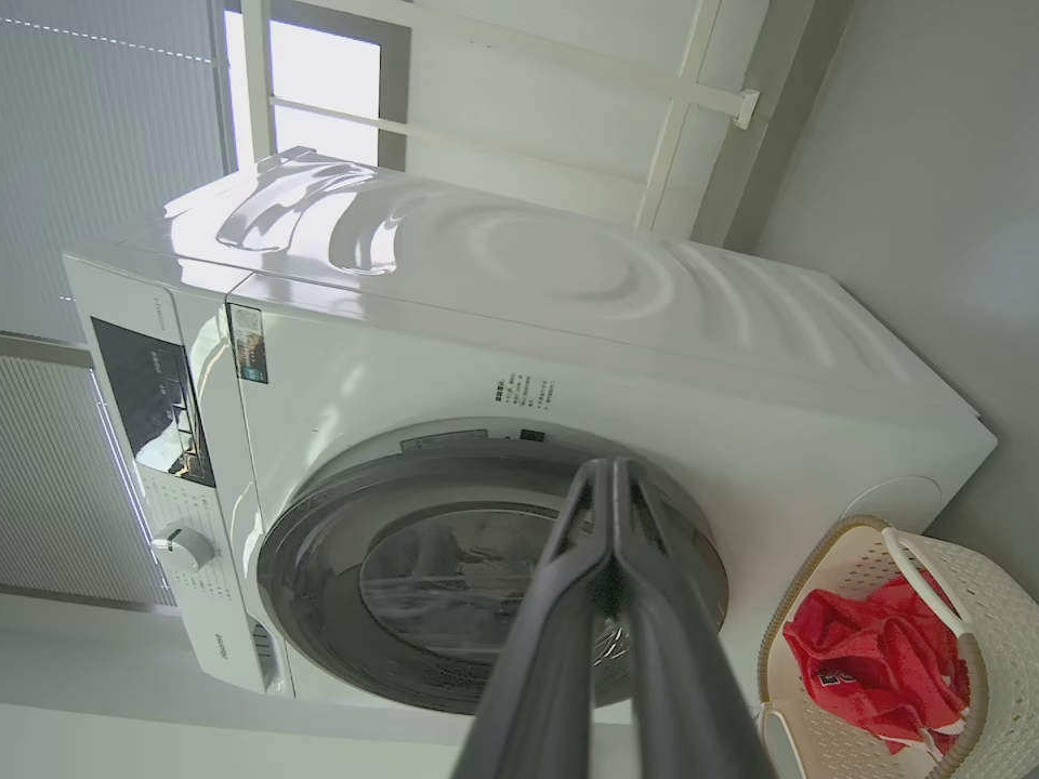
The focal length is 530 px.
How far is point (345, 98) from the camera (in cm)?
130.0
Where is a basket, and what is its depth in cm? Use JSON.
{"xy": [1025, 669], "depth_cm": 39.1}
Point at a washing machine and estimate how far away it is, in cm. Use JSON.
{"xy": [385, 339], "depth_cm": 43.3}
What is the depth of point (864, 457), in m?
0.53
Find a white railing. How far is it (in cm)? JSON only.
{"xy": [679, 88], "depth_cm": 118.2}
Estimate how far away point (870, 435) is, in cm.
51.7
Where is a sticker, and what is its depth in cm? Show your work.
Position in the image: (246, 317)
Edges: (244, 307), (252, 380)
Apparent size = sqrt((252 - 244)**2 + (380 - 307)**2) = 73 px
Actual size ~ 6.3 cm
Depth = focal length * actual size / apparent size = 530 * 6.3 / 73 = 45.7 cm
